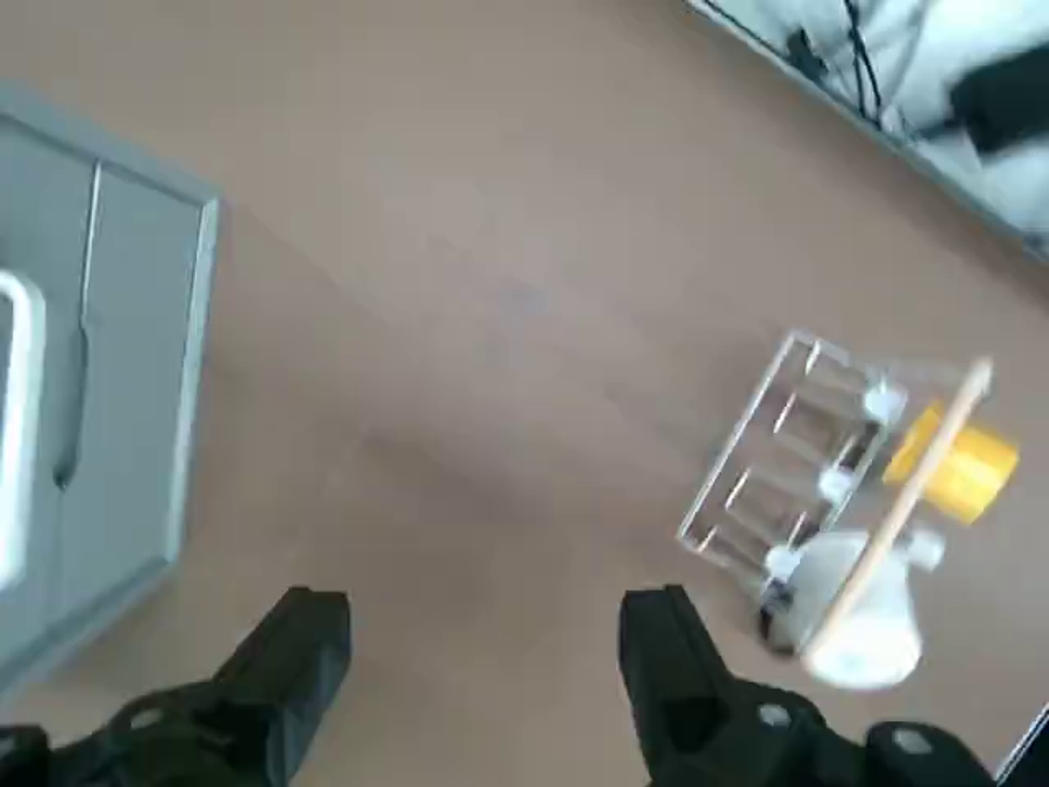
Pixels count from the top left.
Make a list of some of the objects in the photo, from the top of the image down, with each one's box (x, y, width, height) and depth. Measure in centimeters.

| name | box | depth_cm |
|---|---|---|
| black power adapter | [918, 43, 131, 113] | 57.4 |
| wooden stick | [802, 357, 191, 302] | 44.5 |
| yellow cup | [882, 402, 137, 123] | 45.9 |

